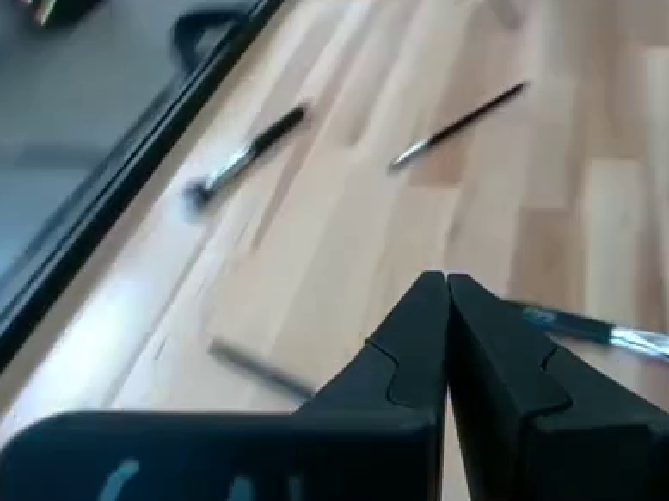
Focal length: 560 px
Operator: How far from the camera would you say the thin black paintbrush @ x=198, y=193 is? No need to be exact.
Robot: 17 in
